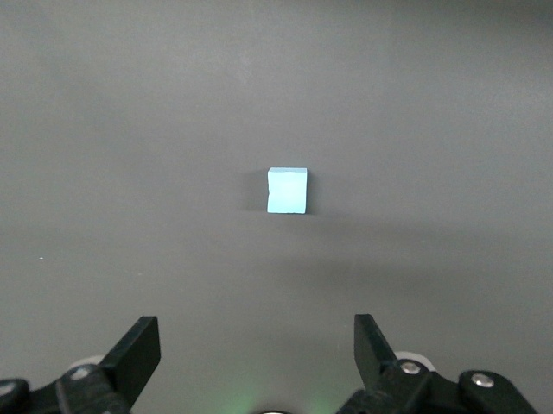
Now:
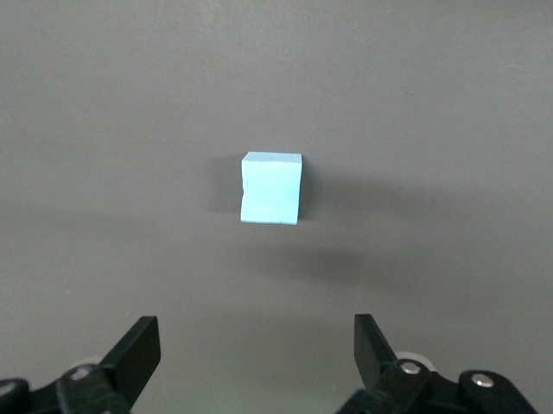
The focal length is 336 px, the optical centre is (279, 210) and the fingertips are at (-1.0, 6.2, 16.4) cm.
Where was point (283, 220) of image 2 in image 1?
[296, 211]
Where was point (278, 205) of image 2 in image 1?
[292, 201]
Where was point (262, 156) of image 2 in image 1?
[281, 169]
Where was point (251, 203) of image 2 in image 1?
[274, 201]
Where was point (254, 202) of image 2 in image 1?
[276, 199]
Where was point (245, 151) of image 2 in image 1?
[269, 167]
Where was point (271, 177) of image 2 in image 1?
[287, 182]
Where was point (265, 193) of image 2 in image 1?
[283, 193]
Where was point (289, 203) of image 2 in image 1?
[299, 200]
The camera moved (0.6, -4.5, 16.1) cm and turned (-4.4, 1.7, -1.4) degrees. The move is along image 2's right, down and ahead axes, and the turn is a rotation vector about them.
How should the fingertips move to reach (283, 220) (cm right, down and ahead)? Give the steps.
Match in image 1: (296, 211)
Lens distortion: small
Corrected for the turn = (296, 211) rotated by (4.4, -1.7, 1.4) degrees = (286, 185)
Disparity in y = 185 - 220 = -35 px
Pixels from centre = 185 - 210 = -25 px
Depth = (focal length * move down - pixels from centre * move ahead) / disparity = (336 * (-4.5) - (-25) * 16.1) / (-35) = (-1512 - (-402.5)) / (-35) = -1109.5 / (-35) = 31.7 cm
Right of the camera = (x - centre x) * depth / focal length = (283 - 279) * 31.7 / 336 = 0.4 cm
Down from the camera = (y - centre y) * depth / focal length = (220 - 210) * 31.7 / 336 = 0.9 cm
Offset = (right, down, depth) - fingertips = (0.4, 0.9, 31.7) - (-1.0, 6.2, 16.4) = (1.4, -5.3, 15.3) cm
Between the fingers? no
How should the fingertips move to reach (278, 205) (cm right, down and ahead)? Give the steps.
Match in image 1: (292, 201)
Lens distortion: small
Corrected for the turn = (292, 201) rotated by (4.4, -1.7, 1.4) degrees = (283, 175)
Disparity in y = 175 - 205 = -30 px
Pixels from centre = 175 - 210 = -35 px
Depth = (focal length * move down - pixels from centre * move ahead) / disparity = (336 * (-4.5) - (-35) * 16.1) / (-30) = (-1512 - (-563.5)) / (-30) = -948.5 / (-30) = 31.6 cm
Right of the camera = (x - centre x) * depth / focal length = (278 - 279) * 31.6 / 336 = -0.1 cm
Down from the camera = (y - centre y) * depth / focal length = (205 - 210) * 31.6 / 336 = -0.5 cm
Offset = (right, down, depth) - fingertips = (-0.1, -0.5, 31.6) - (-1.0, 6.2, 16.4) = (0.9, -6.7, 15.2) cm
Between the fingers? no
